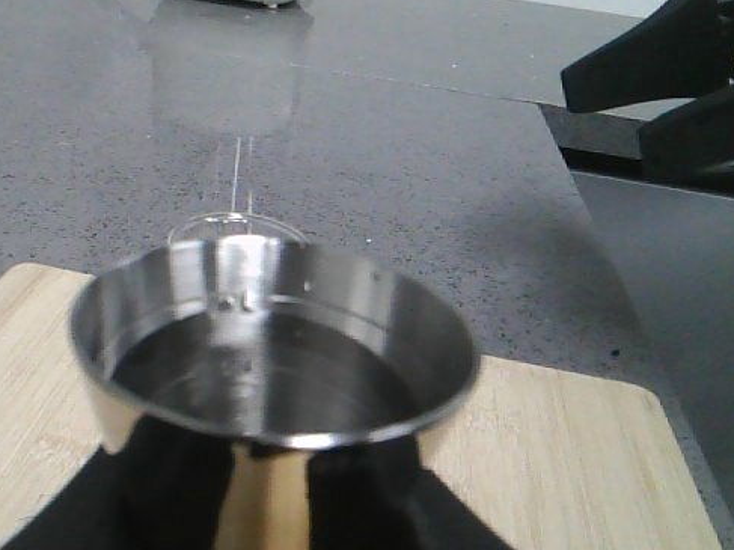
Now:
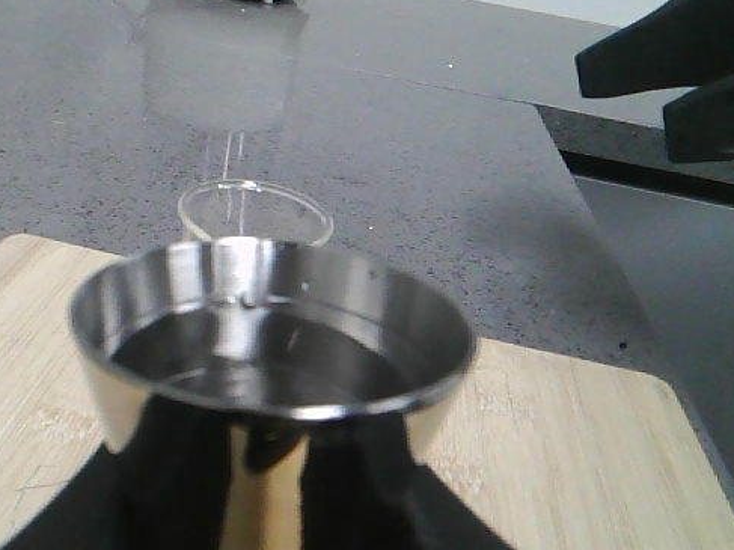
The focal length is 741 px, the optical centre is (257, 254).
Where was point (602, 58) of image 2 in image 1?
[589, 72]
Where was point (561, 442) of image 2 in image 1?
[544, 456]
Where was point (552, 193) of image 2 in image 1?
[551, 198]
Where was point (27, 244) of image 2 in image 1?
[33, 272]
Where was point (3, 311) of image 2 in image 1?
[9, 341]
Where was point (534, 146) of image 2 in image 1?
[535, 148]
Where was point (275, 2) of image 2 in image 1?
[279, 6]
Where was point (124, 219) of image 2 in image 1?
[127, 240]
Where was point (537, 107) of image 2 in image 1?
[540, 106]
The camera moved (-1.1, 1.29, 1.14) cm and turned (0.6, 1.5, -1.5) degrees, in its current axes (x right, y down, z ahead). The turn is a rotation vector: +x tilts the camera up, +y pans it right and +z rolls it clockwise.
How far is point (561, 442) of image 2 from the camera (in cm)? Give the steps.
In image 1: (544, 456)
Lens distortion: small
With the camera's turn undone = (544, 456) rotated by (-0.6, -1.5, 1.5) degrees = (517, 470)
Disparity in x = 517 - 561 = -44 px
Pixels from centre = 517 - 257 = 260 px
Depth = (focal length * move right - pixels from centre * move ahead) / disparity = (741 * (-1.1) - 260 * 1.14) / (-44) = (-815.1 - 296.4) / (-44) = -1111.5 / (-44) = 25.3 cm
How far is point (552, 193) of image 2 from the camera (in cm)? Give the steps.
In image 1: (551, 198)
Lens distortion: small
With the camera's turn undone = (551, 198) rotated by (-0.6, -1.5, 1.5) degrees = (530, 214)
Disparity in x = 530 - 552 = -22 px
Pixels from centre = 530 - 257 = 273 px
Depth = (focal length * move right - pixels from centre * move ahead) / disparity = (741 * (-1.1) - 273 * 1.14) / (-22) = (-815.1 - 311.22) / (-22) = -1126.32 / (-22) = 51.2 cm
